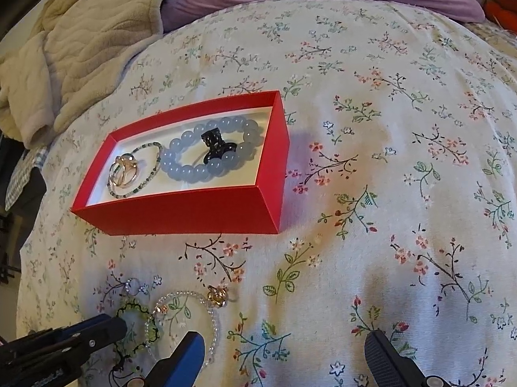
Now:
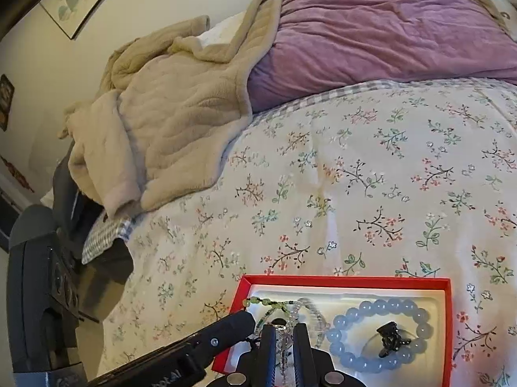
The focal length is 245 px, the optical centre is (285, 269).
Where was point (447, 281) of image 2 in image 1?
[275, 94]
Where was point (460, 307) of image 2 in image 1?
[314, 138]
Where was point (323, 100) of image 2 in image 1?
[226, 12]
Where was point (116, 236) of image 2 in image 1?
[33, 166]
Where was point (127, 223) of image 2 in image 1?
[42, 151]
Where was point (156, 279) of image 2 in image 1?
[59, 186]
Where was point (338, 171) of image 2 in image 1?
[216, 57]
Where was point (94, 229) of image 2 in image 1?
[16, 171]
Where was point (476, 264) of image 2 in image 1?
[338, 108]
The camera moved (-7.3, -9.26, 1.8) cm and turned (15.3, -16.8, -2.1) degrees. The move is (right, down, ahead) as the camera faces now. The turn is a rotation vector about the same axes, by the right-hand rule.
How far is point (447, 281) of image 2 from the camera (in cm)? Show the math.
Same point in image 1: (275, 94)
Lens distortion: too large to triangulate
Depth by eye ≈ 14.6 cm
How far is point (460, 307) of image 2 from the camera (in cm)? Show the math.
Same point in image 1: (314, 138)
Lens distortion: too large to triangulate
Depth by eye ≈ 17.6 cm
